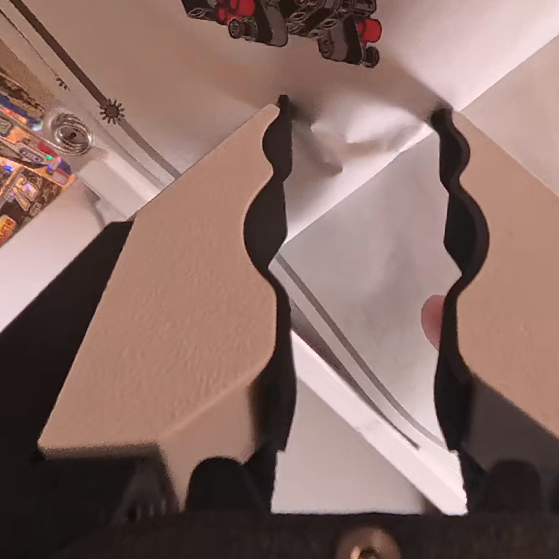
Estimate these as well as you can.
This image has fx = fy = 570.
- What distance is the surface at <57, 334> from the camera at?
- 0.084 m.
- the depth at the surface at <45, 149>?
- 0.327 m.
- Estimate the camera's range to the surface at <421, 122>.
- 0.137 m.
- Find the distance between the surface at <3, 547> and the camera.
- 0.066 m.
